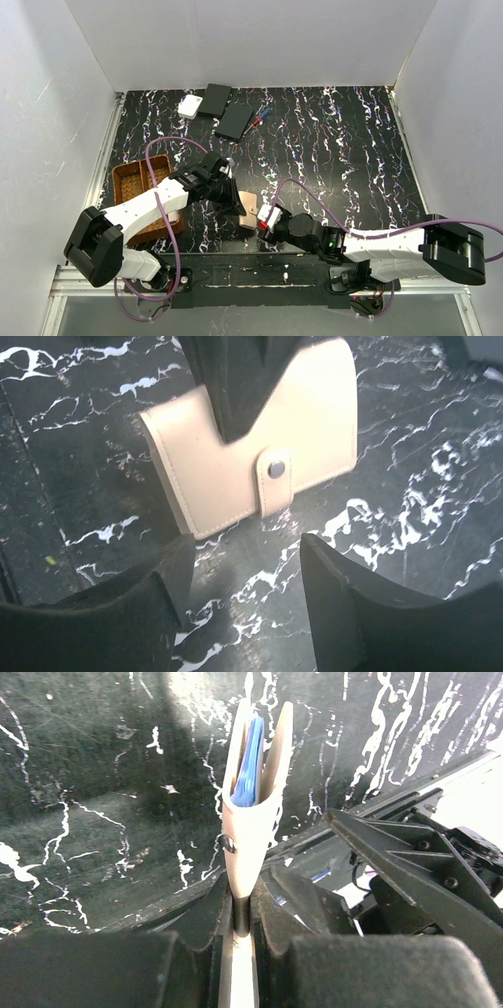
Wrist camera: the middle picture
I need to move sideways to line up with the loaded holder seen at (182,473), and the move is 2.2 centimeters to the left.
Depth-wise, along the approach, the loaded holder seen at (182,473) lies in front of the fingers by 1.8 centimeters.
